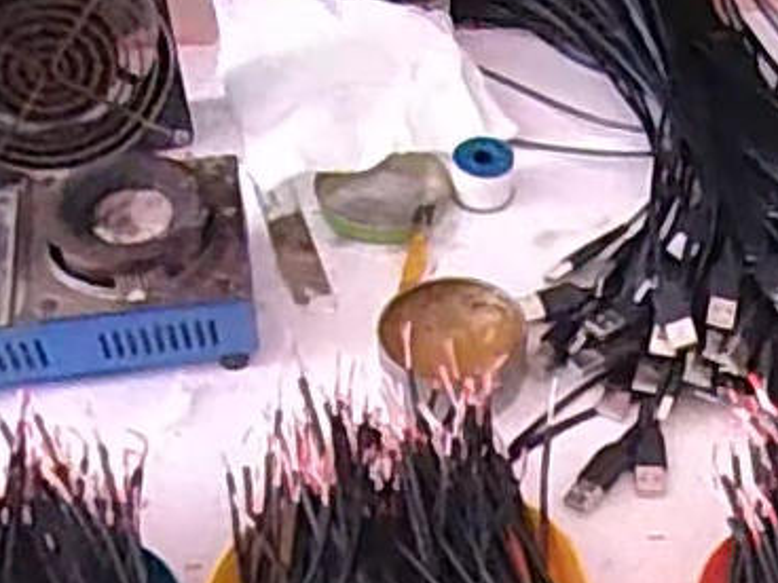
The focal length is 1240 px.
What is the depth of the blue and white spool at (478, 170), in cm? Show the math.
Edges: (482, 135), (482, 213)
Actual span ≈ 3.9 cm
Span in pixels = 213 − 135 = 78 px
Depth = focal length × actual span / span in pixels = 1240 × 3.9 / 78 = 62.0 cm
